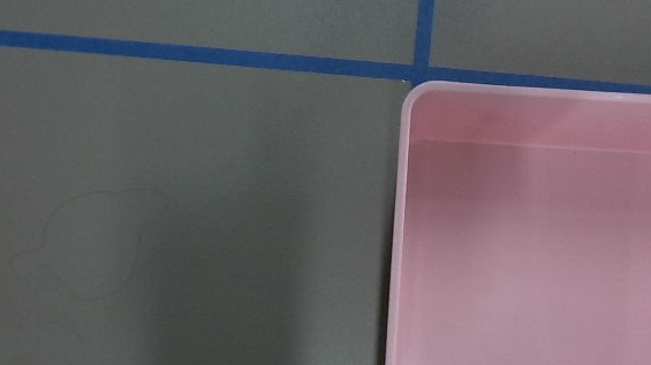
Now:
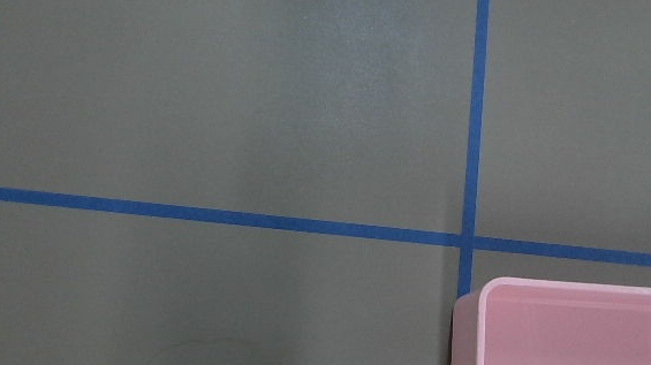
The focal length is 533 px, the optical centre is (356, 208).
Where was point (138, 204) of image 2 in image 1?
[38, 36]
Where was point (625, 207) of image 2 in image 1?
[616, 30]
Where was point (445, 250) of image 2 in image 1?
[393, 84]
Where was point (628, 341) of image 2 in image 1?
[610, 188]
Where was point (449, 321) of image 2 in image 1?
[398, 167]
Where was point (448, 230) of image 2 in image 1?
[398, 61]
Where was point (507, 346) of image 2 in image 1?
[464, 193]
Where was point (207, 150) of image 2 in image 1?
out of view
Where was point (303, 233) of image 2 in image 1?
[227, 66]
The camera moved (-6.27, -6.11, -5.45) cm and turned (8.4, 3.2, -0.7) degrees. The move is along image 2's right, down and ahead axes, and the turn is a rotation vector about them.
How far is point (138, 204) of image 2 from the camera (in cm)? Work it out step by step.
Match in image 1: (38, 36)
Lens distortion: small
Corrected for the turn = (38, 36) rotated by (-8.4, -3.2, 0.7) degrees = (11, 111)
Parallax in x = 11 − 138 = -127 px
Pixels from centre = 11 − 356 = -345 px
Depth = (focal length × move right − pixels from centre × move ahead) ÷ parallax = (533 × (-6.27) − (-345) × (-5.45)) ÷ (-127) = (-3341.91 − 1880.25) ÷ (-127) = -5222.16 ÷ (-127) = 41.1 cm
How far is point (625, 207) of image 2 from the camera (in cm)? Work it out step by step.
Match in image 1: (616, 30)
Lens distortion: small
Corrected for the turn = (616, 30) rotated by (-8.4, -3.2, 0.7) degrees = (573, 119)
Parallax in y = 119 − 207 = -88 px
Pixels from centre = 119 − 208 = -89 px
Depth = (focal length × move down − pixels from centre × move ahead) ÷ parallax = (533 × (-6.11) − (-89) × (-5.45)) ÷ (-88) = (-3256.63 − 485.05) ÷ (-88) = -3741.68 ÷ (-88) = 42.5 cm
